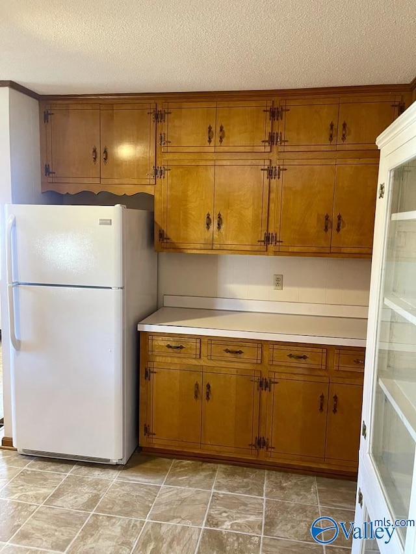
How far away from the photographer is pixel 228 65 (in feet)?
7.41

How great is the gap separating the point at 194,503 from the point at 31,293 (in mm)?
1583

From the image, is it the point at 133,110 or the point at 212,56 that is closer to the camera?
the point at 212,56

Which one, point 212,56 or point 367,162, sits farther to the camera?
point 367,162

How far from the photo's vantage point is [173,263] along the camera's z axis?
3248mm

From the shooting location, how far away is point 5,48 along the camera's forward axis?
2096 millimetres

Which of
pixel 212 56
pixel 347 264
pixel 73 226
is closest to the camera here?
pixel 212 56

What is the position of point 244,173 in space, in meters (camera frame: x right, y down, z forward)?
(0.24, -0.69, 2.76)

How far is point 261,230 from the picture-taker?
2775 mm

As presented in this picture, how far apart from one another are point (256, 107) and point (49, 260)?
163cm

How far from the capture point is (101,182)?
9.66 ft

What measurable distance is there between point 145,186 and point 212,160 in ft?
1.62

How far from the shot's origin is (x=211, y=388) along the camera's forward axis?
2.70 metres

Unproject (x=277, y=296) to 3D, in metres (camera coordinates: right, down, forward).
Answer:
(0.52, 0.15, 3.11)

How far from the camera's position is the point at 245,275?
3143 millimetres

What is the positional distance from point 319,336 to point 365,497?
3.85 feet

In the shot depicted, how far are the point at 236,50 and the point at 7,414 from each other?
8.84ft

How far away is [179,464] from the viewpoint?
2.77 metres

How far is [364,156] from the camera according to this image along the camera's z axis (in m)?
2.61

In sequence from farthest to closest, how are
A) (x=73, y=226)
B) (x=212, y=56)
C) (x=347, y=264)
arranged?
(x=347, y=264) > (x=73, y=226) > (x=212, y=56)

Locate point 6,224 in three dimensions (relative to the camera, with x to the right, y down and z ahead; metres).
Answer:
(-1.24, -0.32, 2.56)

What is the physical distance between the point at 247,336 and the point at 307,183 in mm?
1060
